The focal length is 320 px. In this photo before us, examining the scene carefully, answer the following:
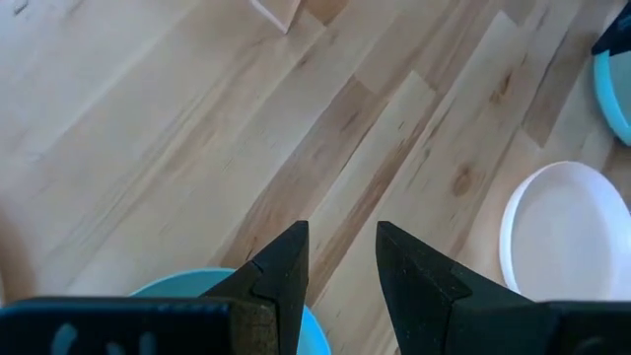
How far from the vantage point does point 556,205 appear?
0.353 m

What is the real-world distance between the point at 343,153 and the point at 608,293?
0.345 m

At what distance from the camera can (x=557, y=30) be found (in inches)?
15.29

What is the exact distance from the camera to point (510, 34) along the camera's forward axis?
0.363 metres

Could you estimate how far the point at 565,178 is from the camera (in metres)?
0.354

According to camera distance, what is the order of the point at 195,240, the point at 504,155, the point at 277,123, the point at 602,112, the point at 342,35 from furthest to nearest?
the point at 602,112, the point at 504,155, the point at 342,35, the point at 277,123, the point at 195,240

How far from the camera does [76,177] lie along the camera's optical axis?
0.222 m

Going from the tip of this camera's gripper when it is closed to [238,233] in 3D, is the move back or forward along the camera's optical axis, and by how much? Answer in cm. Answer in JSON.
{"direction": "forward", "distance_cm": 14.1}

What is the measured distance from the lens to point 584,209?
14.37 inches

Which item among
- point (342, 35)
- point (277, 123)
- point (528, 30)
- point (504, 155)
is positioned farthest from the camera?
point (528, 30)

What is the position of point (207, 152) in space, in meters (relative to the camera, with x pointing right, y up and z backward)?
(-0.086, 0.022, -0.250)

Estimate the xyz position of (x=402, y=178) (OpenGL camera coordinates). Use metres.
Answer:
(0.080, 0.001, -0.300)

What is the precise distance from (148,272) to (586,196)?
1.499ft

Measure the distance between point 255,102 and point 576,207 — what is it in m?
0.374

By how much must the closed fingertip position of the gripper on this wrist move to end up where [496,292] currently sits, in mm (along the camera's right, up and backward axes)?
(25, -3, 48)

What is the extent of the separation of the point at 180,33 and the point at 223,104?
2.56 inches

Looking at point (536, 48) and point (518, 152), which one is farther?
point (536, 48)

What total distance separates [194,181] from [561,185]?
386 millimetres

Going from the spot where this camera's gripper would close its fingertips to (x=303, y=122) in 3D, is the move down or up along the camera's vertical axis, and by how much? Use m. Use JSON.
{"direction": "up", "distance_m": 0.069}

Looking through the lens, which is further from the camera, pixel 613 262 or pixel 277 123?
pixel 613 262

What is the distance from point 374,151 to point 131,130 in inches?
7.85

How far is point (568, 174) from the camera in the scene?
1.152ft

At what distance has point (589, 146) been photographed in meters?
0.384

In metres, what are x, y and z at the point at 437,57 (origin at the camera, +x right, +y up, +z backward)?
(0.123, 0.127, -0.328)

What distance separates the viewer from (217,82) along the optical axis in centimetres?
25.8

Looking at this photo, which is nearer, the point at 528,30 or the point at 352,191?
the point at 352,191

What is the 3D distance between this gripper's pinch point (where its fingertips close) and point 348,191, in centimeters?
17.4
